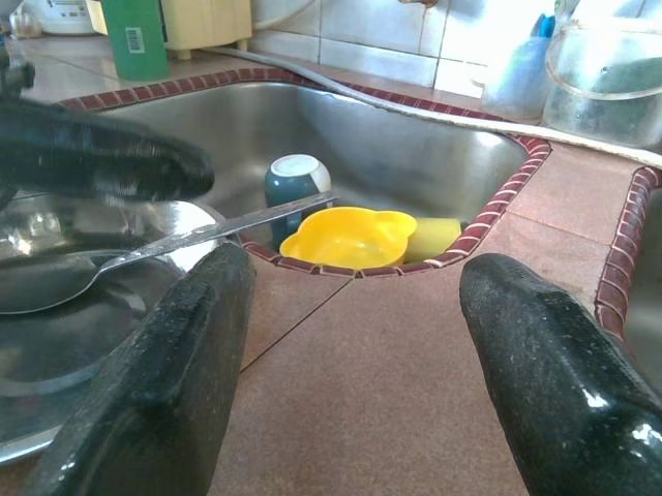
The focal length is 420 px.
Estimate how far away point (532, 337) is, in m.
0.068
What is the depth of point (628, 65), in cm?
32.9
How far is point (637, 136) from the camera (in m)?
0.349
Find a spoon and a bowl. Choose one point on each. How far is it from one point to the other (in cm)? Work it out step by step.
Spoon: at (39, 284), depth: about 19.5 cm
Bowl: at (355, 238), depth: about 45.2 cm
Difference across the image: about 16.7 cm
Depth difference = 45.2 - 19.5 = 25.7 cm
Total distance = sqrt(difference across the image^2 + depth difference^2) = sqrt(16.7^2 + 25.7^2) = 30.6 cm
